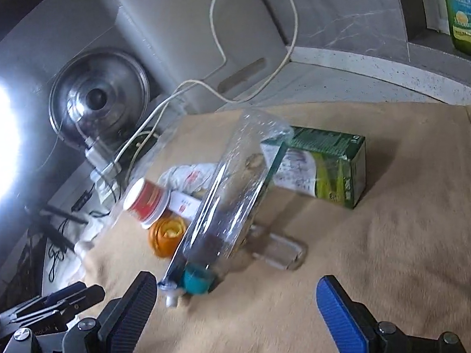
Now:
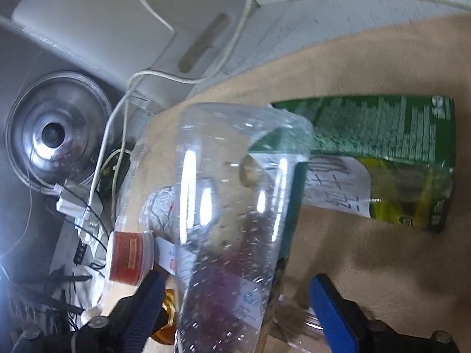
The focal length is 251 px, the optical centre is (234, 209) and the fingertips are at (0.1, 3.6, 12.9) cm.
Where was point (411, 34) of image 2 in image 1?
[381, 109]
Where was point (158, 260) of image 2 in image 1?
[169, 206]
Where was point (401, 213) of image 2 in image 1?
[330, 190]
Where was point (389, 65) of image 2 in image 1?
[357, 124]
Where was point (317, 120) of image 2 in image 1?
[298, 135]
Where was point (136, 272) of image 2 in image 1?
[152, 208]
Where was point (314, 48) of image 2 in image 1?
[316, 104]
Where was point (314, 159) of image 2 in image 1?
[290, 152]
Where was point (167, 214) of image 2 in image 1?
[184, 180]
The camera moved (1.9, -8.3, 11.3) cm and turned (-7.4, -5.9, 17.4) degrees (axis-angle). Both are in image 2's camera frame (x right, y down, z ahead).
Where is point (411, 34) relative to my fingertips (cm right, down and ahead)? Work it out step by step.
In image 1: (381, 109)
Lens distortion: too large to triangulate
Estimated depth ≈ 14.3 cm
Right of the camera ≈ 16.4 cm
Down from the camera ≈ -16.2 cm
Offset = (right, down, depth) − fingertips = (16.4, -16.2, 14.3) − (0.1, 3.6, 12.9) = (16.3, -19.8, 1.4) cm
Between the fingers? no
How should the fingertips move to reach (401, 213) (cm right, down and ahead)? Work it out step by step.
In image 1: (330, 190)
Lens distortion: significant, but it mostly cancels in the depth
Corrected for the turn = (330, 190) rotated by (7.4, 5.9, -17.4) degrees = (348, 121)
Shift in y = 121 − 213 = -92 px
Pixels from centre = 121 − 209 = -88 px
Depth = (focal length × move down − pixels from centre × move ahead) ÷ shift = (251 × (-8.3) − (-88) × 11.3) ÷ (-92) = (-2083.3 − (-994.4)) ÷ (-92) = -1088.9 ÷ (-92) = 11.8 cm
Right of the camera ≈ 9.4 cm
Down from the camera ≈ 0.2 cm
Offset = (right, down, depth) − fingertips = (9.4, 0.2, 11.8) − (0.1, 3.6, 12.9) = (9.3, -3.4, -1.1) cm
Between the fingers? no
